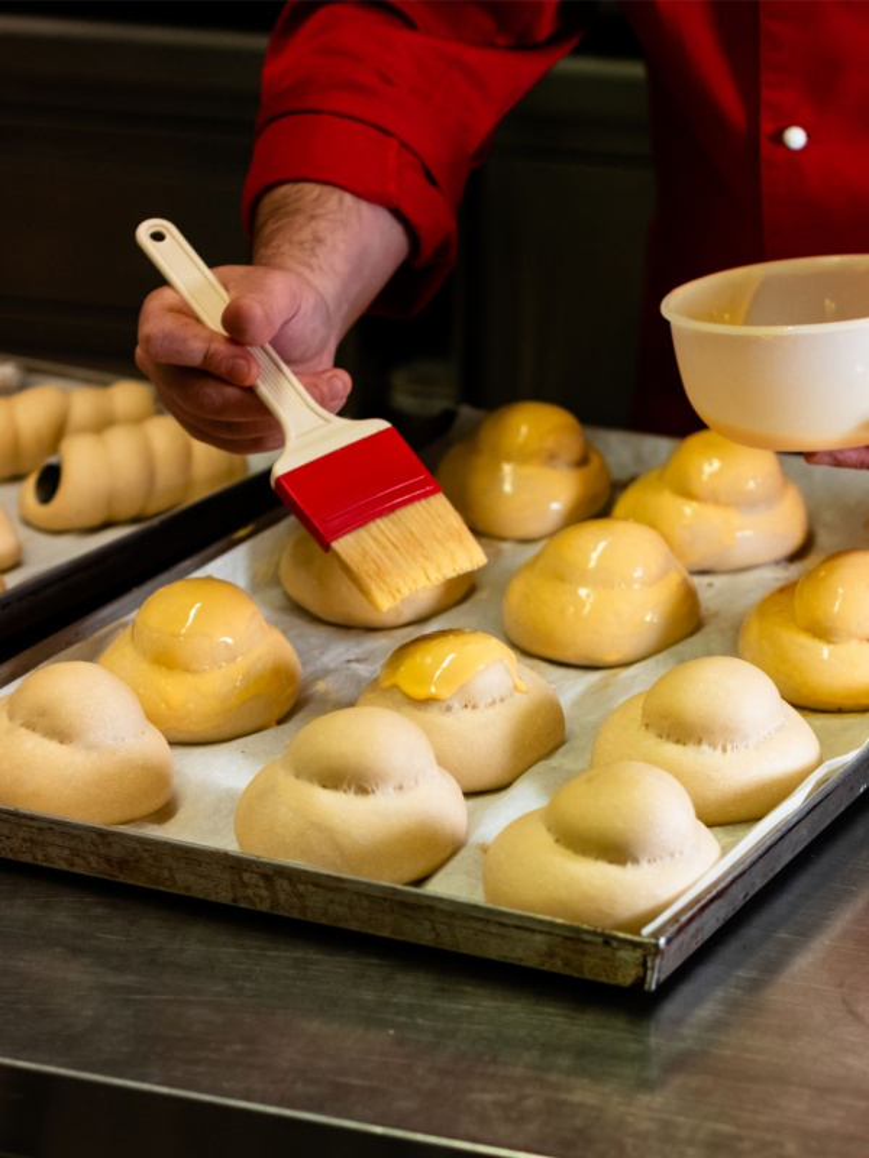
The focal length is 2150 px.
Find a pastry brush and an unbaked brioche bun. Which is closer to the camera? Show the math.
Pastry brush: pixel (336, 462), depth ≈ 99.4 cm
Unbaked brioche bun: pixel (601, 850), depth ≈ 82.9 cm
Comparison: 82.9 < 99.4
Closer: unbaked brioche bun
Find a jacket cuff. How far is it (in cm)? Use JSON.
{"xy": [367, 181], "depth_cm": 114.2}
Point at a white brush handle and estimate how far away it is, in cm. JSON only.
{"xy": [212, 313], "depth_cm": 102.2}
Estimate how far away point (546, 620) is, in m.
1.084
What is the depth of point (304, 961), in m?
0.830
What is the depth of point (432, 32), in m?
1.190
